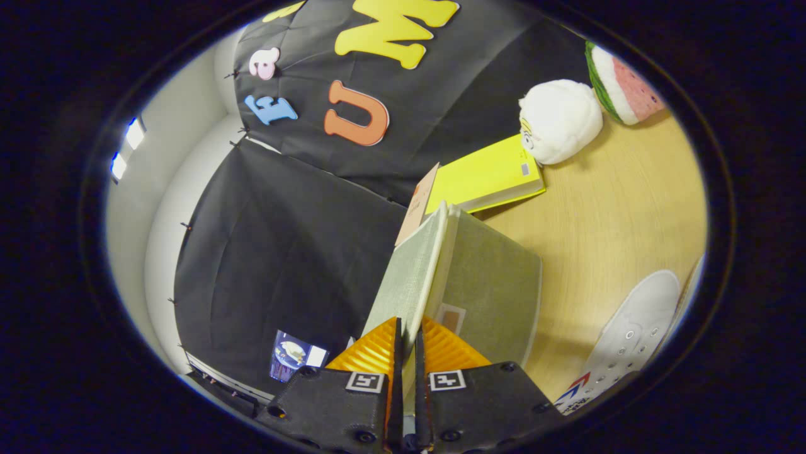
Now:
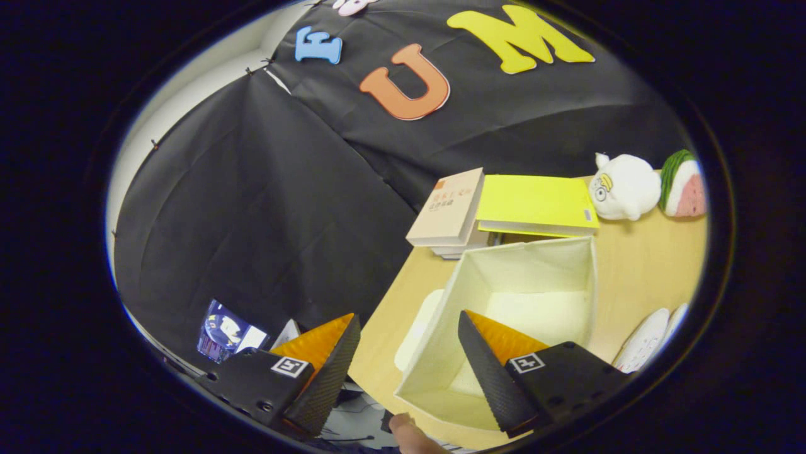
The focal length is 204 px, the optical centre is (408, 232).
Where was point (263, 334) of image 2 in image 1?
[323, 351]
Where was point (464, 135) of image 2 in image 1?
[420, 139]
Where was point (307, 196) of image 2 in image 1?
[331, 231]
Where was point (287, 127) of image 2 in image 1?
[292, 182]
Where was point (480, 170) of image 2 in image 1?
[437, 165]
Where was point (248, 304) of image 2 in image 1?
[309, 330]
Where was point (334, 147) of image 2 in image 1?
[336, 185]
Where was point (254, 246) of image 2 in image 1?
[302, 282]
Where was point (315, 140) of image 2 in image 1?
[319, 185]
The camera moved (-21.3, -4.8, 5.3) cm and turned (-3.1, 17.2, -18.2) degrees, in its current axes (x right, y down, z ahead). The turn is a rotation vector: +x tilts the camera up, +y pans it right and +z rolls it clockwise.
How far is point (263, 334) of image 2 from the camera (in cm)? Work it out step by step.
Match in image 1: (323, 351)
Lens distortion: too large to triangulate
Depth by eye ~ 66.8 cm
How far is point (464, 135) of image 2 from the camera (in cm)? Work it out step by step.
Match in image 1: (420, 139)
Lens distortion: too large to triangulate
Depth by eye ~ 58.7 cm
